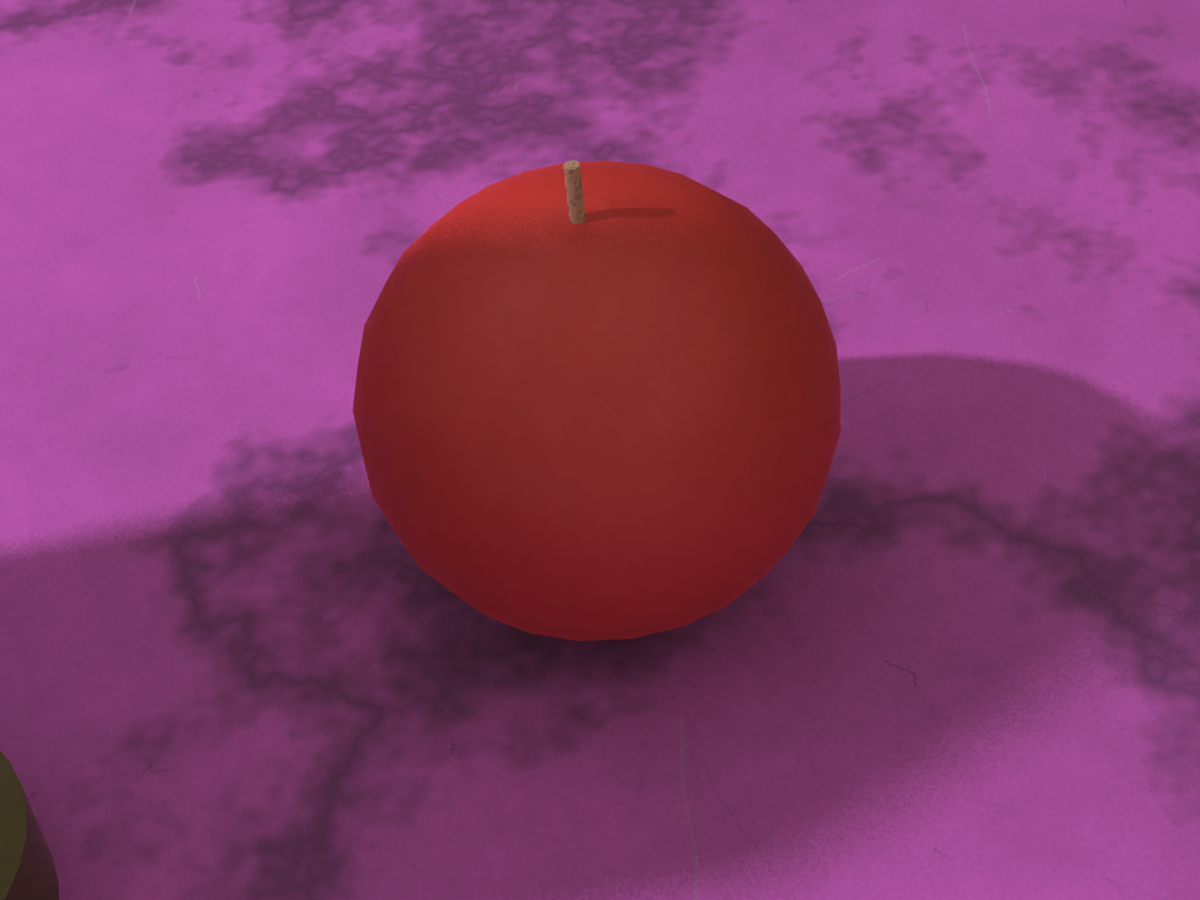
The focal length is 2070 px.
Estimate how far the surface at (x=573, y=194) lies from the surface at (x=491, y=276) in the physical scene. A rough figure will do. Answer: 2 cm
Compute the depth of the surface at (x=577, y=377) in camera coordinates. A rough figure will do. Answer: 31 cm
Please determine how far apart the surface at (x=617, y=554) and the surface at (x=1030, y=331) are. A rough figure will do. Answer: 13 cm
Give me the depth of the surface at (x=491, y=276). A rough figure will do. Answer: 32 cm
